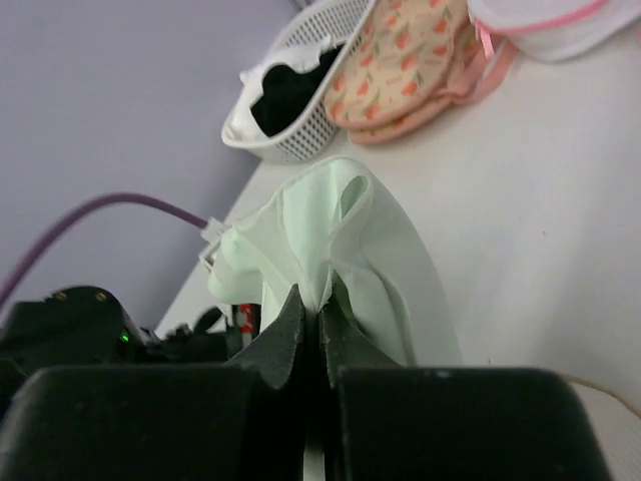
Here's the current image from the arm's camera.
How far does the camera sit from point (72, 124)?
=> About 604 millimetres
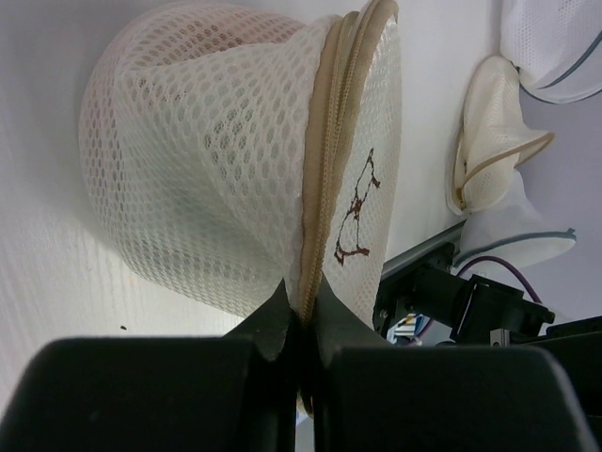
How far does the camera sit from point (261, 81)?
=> About 114 millimetres
